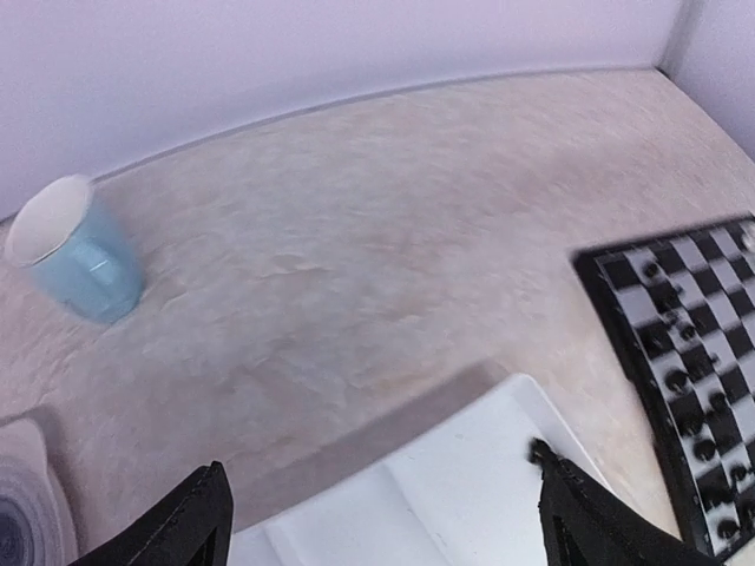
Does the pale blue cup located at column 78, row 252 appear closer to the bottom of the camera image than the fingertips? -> no
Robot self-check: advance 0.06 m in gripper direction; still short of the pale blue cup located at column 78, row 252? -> yes
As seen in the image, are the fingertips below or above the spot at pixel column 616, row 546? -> above
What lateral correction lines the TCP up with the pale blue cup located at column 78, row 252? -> left 0.202 m
